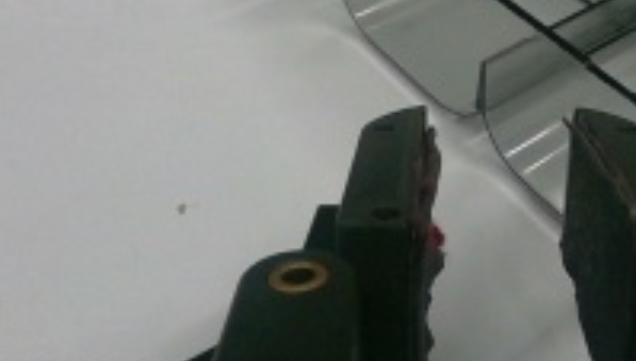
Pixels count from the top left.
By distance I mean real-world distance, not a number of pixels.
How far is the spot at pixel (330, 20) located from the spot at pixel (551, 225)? 3.5 inches
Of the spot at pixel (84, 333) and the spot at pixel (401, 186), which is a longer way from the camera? the spot at pixel (84, 333)
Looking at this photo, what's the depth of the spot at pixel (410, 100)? 6.9 inches
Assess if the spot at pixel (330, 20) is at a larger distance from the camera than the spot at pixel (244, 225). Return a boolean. true
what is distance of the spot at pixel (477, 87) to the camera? 5.7 inches
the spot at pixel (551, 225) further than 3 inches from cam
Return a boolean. true
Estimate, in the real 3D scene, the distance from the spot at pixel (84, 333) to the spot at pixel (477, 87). 3.7 inches
